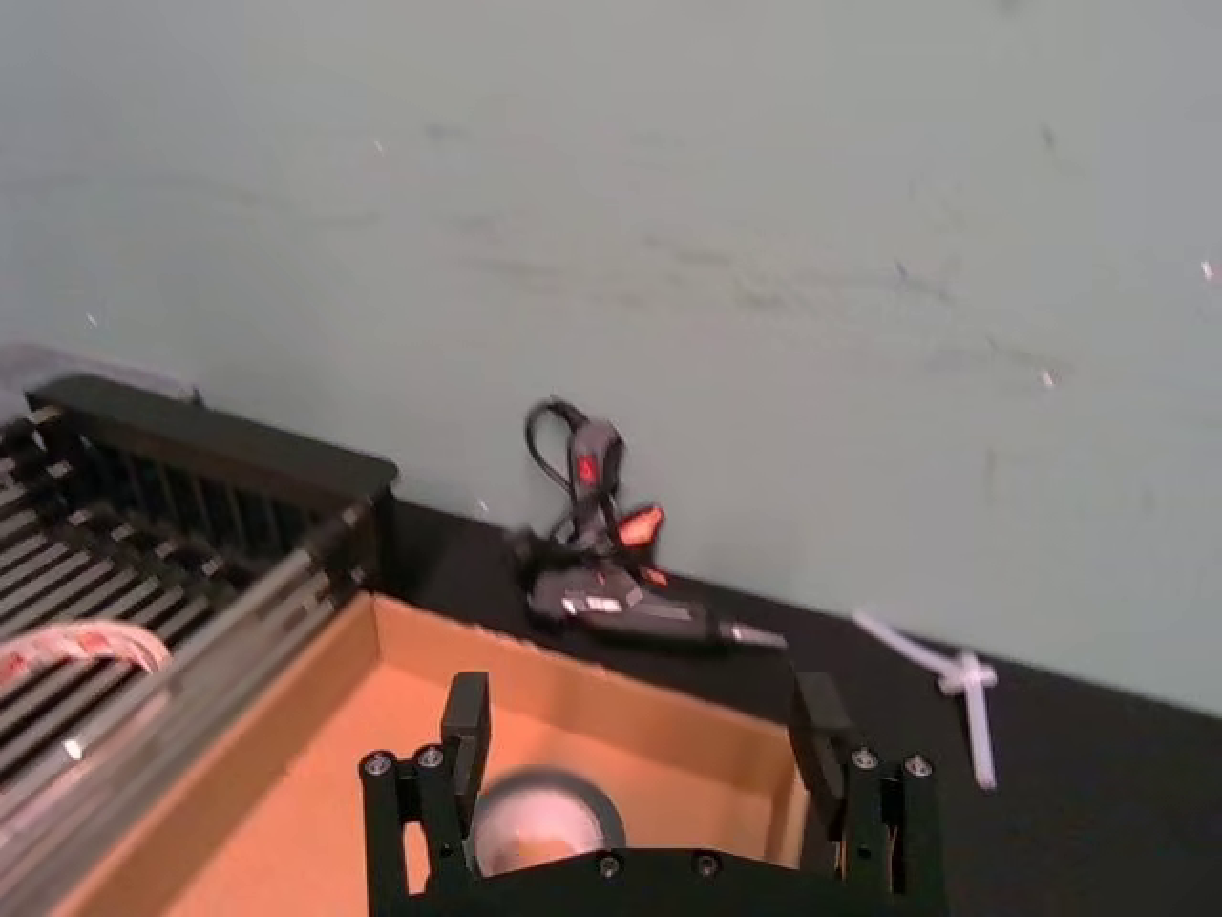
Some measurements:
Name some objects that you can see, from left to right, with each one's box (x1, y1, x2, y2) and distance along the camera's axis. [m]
1. red white tape roll: [0, 621, 170, 690], 0.327 m
2. black metal rack: [0, 376, 397, 909], 0.384 m
3. cardboard box: [57, 594, 806, 917], 0.282 m
4. gray tape roll: [466, 766, 626, 875], 0.271 m
5. white plastic part: [852, 611, 997, 791], 0.342 m

